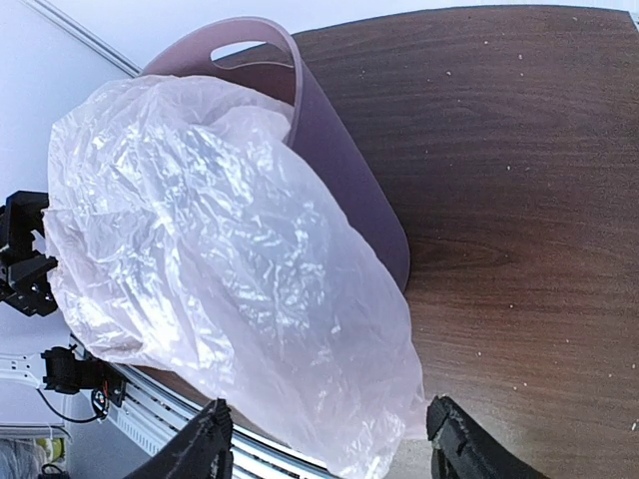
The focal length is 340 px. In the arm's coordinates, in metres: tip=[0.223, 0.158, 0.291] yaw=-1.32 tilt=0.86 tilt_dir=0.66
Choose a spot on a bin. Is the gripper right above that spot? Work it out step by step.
Bin: pixel (338, 170)
Going straight down, the gripper lands at: (375, 400)
Offset right in the image: about -0.017 m
Offset up in the image: about 0.118 m
Image right, in the arm's axes = (cos(yaw), sin(yaw)) = (cos(-1.32), sin(-1.32)) = (0.248, -0.969)
Image up, in the arm's axes = (-sin(yaw), cos(yaw)) = (0.969, 0.248)
Move = offset right * image right + offset up * image up = -0.017 * (0.248, -0.969) + 0.118 * (0.969, 0.248) = (0.110, 0.046) m
New position = tip + move = (0.223, 0.158) + (0.110, 0.046) = (0.333, 0.204) m
Length of the move = sqrt(0.110^2 + 0.046^2) = 0.119 m
Lined up (within 0.02 m)? 0.119 >= 0.02, so no
